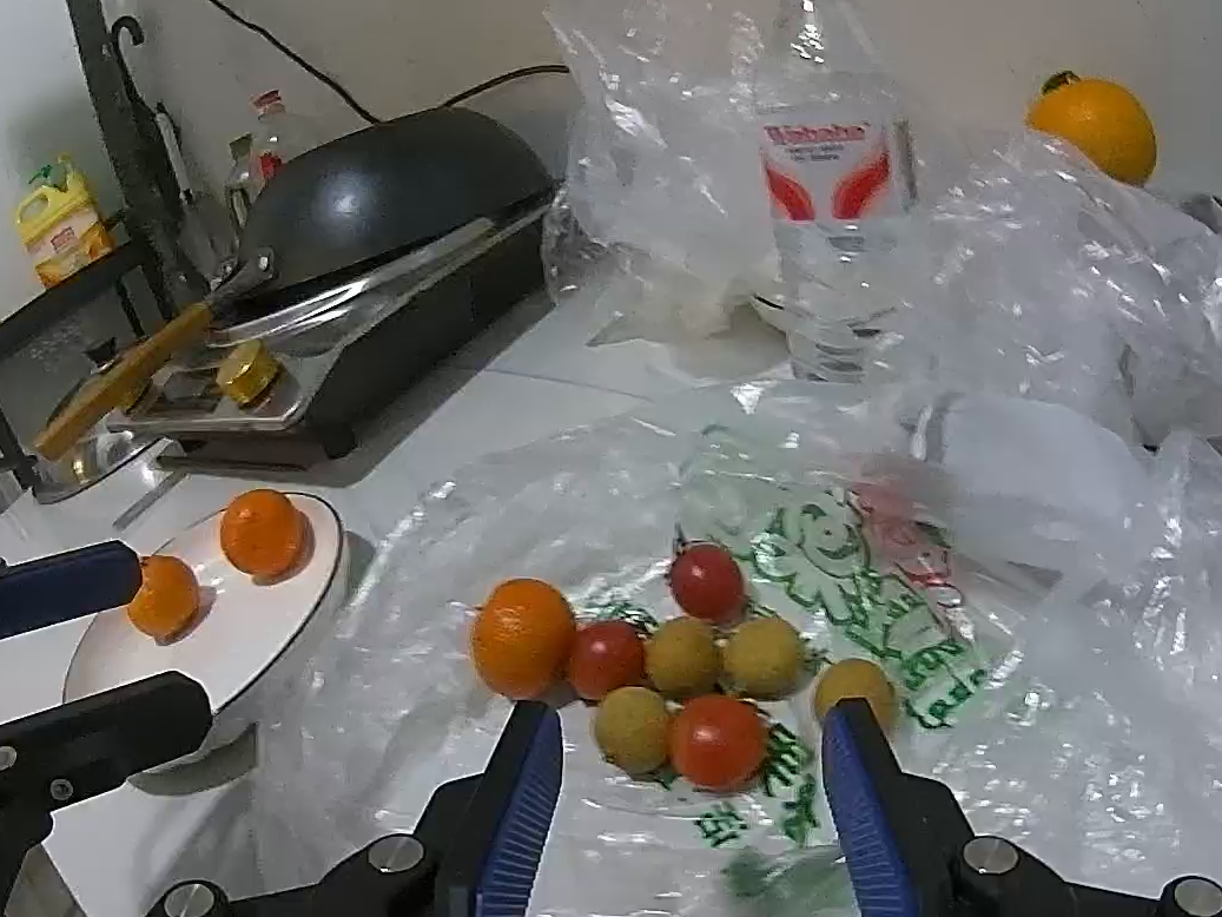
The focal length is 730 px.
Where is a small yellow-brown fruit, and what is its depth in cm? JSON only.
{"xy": [632, 720], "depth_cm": 20.9}
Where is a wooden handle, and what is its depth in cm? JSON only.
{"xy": [127, 374], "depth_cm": 41.2}
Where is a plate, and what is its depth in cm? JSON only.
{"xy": [245, 629], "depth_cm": 30.2}
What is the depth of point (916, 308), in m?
0.24
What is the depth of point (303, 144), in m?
0.66
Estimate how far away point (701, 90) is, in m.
0.31
